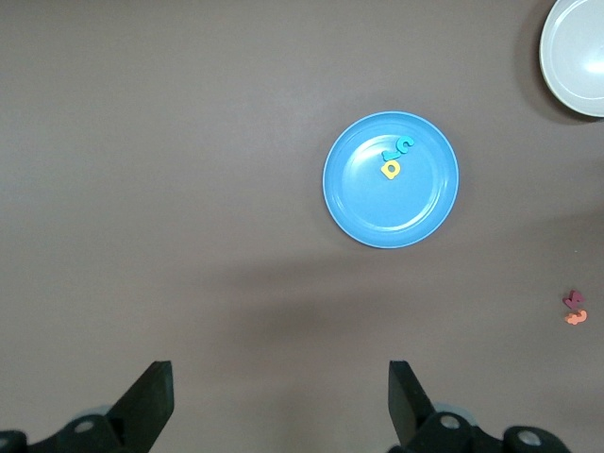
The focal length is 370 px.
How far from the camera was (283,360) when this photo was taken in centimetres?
58.8

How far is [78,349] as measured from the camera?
58.7 centimetres

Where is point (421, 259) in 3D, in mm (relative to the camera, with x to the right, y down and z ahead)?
(180, 44, 567)

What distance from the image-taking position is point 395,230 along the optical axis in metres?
0.550

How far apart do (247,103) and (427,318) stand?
1.416ft

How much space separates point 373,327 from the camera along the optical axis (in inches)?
22.85

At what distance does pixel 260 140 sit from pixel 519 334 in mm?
510

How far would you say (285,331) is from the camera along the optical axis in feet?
1.908

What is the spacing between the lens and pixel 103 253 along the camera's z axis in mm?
566

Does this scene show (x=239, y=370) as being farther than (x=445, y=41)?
Yes

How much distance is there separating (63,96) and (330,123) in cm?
39.7

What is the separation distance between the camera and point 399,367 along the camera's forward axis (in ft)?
0.460

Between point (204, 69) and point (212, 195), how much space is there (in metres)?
0.184

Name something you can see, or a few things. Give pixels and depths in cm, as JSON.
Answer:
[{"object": "beige plate", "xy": [575, 52], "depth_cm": 52.2}, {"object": "blue plate", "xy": [390, 179], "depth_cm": 54.2}]

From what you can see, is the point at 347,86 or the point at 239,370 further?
the point at 239,370

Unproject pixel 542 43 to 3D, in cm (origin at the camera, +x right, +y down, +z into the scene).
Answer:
(33.1, -26.1, 50.6)

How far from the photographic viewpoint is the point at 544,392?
0.594 m
